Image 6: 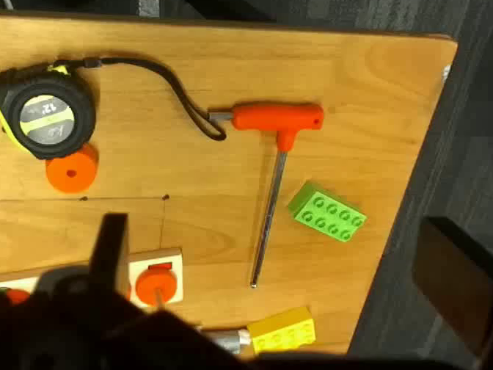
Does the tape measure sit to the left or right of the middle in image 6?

Left

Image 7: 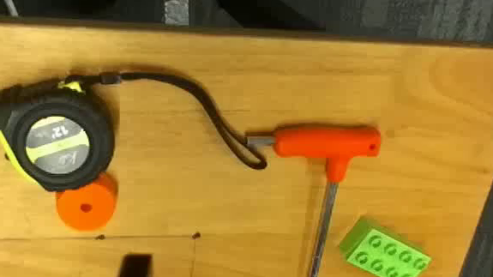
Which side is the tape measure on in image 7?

Left

